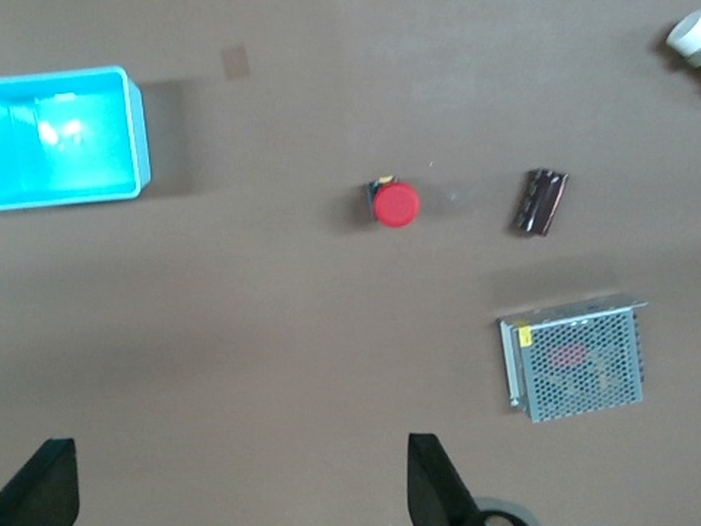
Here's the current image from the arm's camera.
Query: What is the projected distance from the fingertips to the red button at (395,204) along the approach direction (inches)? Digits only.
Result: 12.4
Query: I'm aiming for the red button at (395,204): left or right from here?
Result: right
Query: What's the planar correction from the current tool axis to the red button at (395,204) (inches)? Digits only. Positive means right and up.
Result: [4.2, 2.5]
